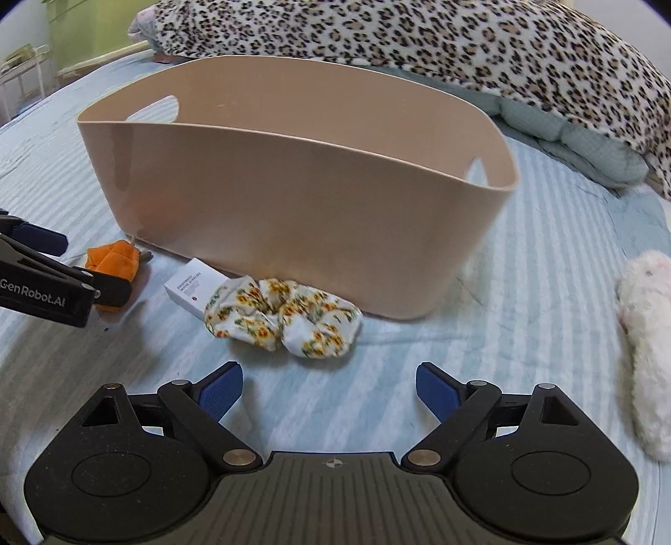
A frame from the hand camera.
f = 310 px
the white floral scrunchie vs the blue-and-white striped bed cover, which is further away The blue-and-white striped bed cover lies farther out.
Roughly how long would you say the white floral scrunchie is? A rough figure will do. I'd say 82 mm.
